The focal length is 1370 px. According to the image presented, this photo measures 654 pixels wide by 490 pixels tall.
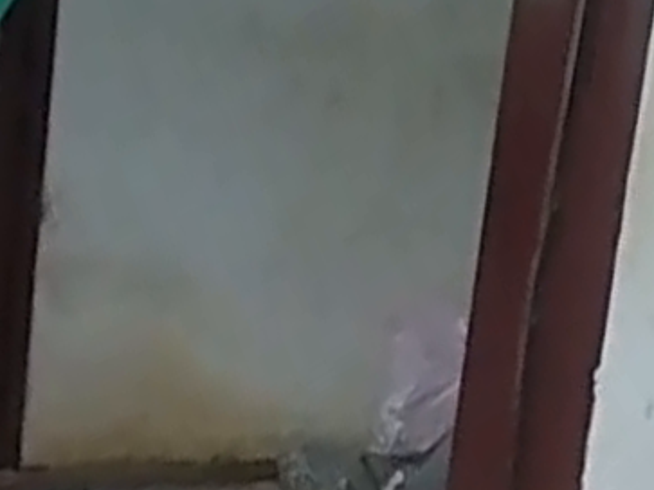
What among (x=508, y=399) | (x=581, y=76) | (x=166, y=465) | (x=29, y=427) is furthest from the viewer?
(x=166, y=465)

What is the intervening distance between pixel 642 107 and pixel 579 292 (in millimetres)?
219

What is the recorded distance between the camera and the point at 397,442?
2.789 m

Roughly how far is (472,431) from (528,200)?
1.004 feet

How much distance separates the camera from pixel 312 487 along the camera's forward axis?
2.852 metres

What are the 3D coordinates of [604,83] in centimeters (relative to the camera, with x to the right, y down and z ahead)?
(29.5, -17.2, 144.1)

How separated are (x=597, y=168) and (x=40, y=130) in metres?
1.052

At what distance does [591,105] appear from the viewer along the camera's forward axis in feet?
4.733

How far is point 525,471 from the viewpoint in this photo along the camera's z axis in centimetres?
161.0

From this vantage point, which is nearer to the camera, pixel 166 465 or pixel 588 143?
pixel 588 143

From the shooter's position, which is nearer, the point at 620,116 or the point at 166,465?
the point at 620,116

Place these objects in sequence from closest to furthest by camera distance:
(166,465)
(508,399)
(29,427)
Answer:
(508,399)
(29,427)
(166,465)

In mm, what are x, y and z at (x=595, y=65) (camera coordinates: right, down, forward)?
(285, -190, 1436)

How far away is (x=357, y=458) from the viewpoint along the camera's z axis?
2902 mm

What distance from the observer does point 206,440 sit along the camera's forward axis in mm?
2876

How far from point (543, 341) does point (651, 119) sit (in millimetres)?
282

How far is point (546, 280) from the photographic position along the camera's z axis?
60.11 inches

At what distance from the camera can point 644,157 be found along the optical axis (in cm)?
146.3

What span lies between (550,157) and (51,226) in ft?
3.782

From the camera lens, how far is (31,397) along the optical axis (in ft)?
8.461

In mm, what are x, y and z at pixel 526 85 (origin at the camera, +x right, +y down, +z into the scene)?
(220, -176, 1499)

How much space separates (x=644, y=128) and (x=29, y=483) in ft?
5.998
